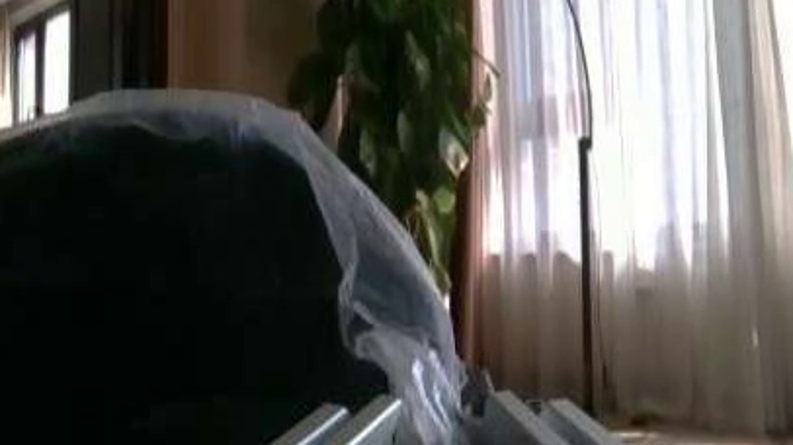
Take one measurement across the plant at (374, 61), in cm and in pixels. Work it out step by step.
Real size: about 63.9 cm
Opposite edges: (289, 87), (465, 35)
Size in the image = sqrt((465 - 289)^2 + (87 - 35)^2) = 184 px
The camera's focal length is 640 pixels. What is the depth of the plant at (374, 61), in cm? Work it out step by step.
Distance = focal length * real size / size in the image = 640 * 63.9 / 184 = 222.3 cm
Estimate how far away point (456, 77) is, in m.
2.283
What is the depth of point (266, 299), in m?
0.224
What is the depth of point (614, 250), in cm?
245.5
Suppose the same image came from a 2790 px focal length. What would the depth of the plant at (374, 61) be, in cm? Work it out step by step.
Distance = focal length * real size / size in the image = 2790 * 63.9 / 184 = 968.9 cm
